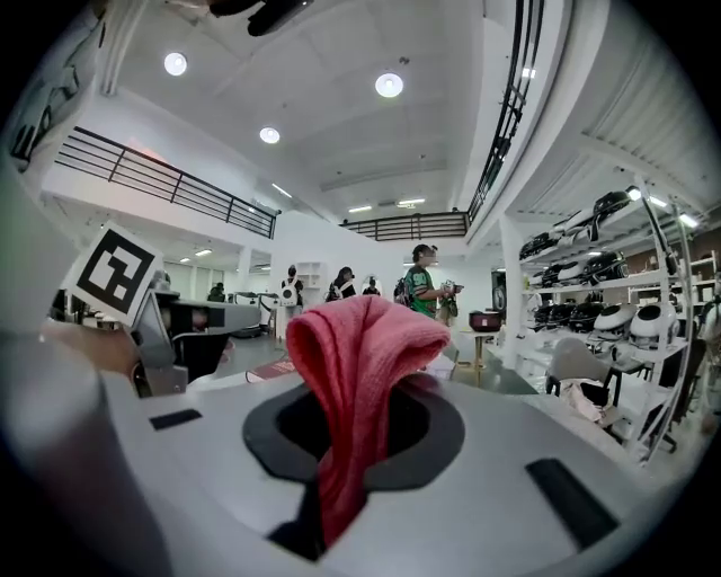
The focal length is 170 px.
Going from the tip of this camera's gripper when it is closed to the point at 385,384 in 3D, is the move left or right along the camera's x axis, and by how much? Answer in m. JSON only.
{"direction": "right", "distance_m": 0.019}

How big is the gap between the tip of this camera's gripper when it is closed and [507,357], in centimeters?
307.7

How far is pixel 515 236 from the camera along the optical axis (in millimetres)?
2043

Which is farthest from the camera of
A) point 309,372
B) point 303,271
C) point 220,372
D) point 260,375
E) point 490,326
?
point 303,271

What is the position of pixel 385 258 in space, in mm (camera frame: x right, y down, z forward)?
(603, -531, 3839)

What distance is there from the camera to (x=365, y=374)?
7.3 centimetres

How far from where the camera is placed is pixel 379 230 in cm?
545.5

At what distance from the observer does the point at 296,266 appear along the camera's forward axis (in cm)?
434.2

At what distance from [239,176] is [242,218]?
4.243 feet

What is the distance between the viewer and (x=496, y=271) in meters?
5.173

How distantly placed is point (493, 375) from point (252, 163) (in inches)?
297.50

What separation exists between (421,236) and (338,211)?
456.8 cm

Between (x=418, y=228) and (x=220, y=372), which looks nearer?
(x=220, y=372)

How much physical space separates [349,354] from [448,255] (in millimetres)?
5381

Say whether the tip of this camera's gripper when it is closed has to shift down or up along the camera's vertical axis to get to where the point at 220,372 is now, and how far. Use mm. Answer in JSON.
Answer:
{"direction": "down", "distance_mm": 1180}

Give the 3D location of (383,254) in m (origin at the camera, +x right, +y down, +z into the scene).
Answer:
(0.555, -0.639, 3.863)

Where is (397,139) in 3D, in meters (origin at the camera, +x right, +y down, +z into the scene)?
(1.150, -4.372, 4.228)

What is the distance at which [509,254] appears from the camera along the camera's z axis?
2082 mm

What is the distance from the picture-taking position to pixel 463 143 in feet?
11.269

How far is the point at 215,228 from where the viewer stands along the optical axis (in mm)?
3238

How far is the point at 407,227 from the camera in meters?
5.160

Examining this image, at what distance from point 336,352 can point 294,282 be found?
3.679 m

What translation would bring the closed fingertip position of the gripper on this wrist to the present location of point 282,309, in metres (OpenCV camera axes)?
(-1.912, 0.634, 3.847)

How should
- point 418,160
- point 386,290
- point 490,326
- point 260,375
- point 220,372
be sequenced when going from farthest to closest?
point 418,160 > point 386,290 > point 220,372 > point 490,326 > point 260,375

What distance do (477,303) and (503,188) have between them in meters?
4.153

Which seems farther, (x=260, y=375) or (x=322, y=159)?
(x=322, y=159)

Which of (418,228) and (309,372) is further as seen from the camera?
(418,228)
